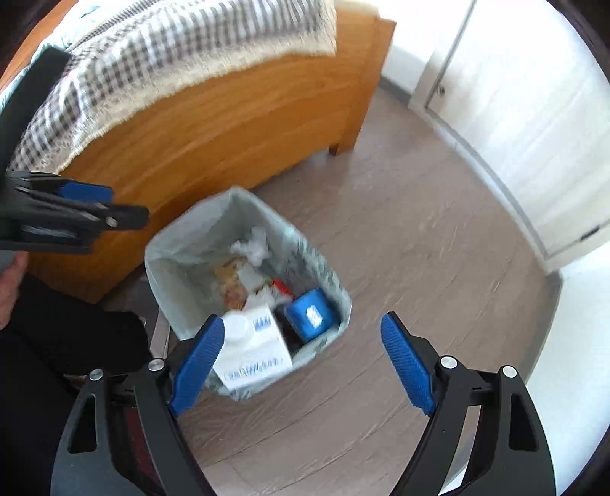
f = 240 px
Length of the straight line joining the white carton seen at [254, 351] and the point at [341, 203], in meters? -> ~0.457 m
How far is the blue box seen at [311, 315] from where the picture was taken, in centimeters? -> 31.2 cm from the camera.
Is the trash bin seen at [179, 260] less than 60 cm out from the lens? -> yep
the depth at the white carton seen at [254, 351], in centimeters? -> I'd say 19.5 cm.
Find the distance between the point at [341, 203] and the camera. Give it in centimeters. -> Around 57.4 cm.
